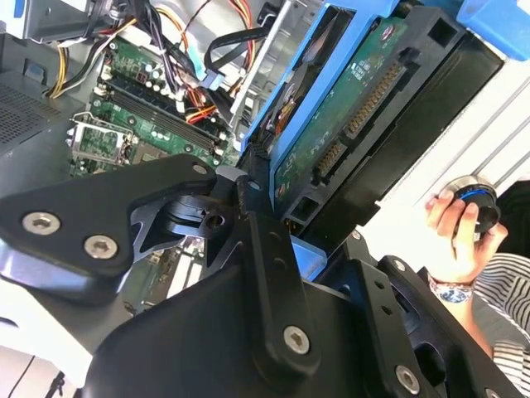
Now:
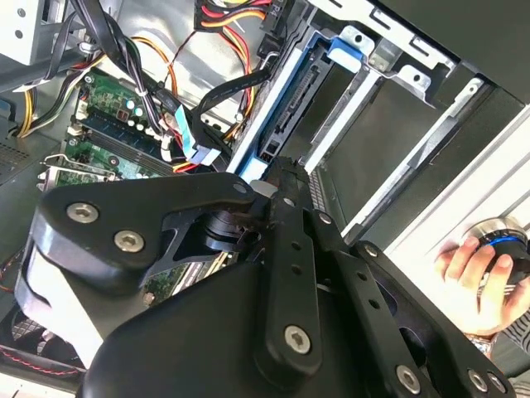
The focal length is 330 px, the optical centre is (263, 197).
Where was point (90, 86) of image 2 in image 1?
[114, 52]
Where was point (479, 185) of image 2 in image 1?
[452, 144]
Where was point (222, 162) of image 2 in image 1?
[228, 110]
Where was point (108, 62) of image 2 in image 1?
[130, 30]
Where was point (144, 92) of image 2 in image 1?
[163, 50]
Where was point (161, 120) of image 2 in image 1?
[177, 77]
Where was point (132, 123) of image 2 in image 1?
[149, 85]
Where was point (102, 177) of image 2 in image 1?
[121, 135]
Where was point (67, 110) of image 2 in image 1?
[92, 75]
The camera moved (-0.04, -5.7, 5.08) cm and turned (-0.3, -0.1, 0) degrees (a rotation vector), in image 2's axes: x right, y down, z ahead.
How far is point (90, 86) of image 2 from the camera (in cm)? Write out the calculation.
Same point in image 1: (114, 52)
Lens distortion: small
Without the rotation = (114, 52) rotated by (0.3, 0.1, 0) degrees = (114, 50)
Shift in y = 50 - 86 = -36 px
Pixels from centre = 50 - 197 = -147 px
Depth = (focal length * move down - pixels from centre * move ahead) / shift = (330 * (-5.7) - (-147) * 5.08) / (-36) = (-1881 - (-746.76)) / (-36) = -1134.24 / (-36) = 31.5 cm
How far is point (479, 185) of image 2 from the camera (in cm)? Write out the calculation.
Same point in image 1: (452, 144)
Lens distortion: small
Without the rotation = (452, 144) rotated by (0.3, 0.1, 0) degrees = (453, 142)
Shift in y = 142 - 185 = -43 px
Pixels from centre = 142 - 197 = -55 px
Depth = (focal length * move down - pixels from centre * move ahead) / shift = (330 * (-5.7) - (-55) * 5.08) / (-43) = (-1881 - (-279.4)) / (-43) = -1601.6 / (-43) = 37.2 cm
